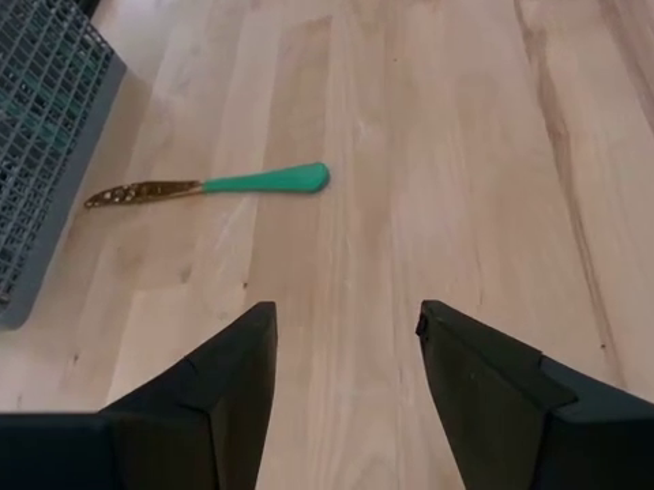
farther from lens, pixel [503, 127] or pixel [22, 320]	pixel [22, 320]
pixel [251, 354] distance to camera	3.0 inches
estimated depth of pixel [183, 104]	16.0 inches
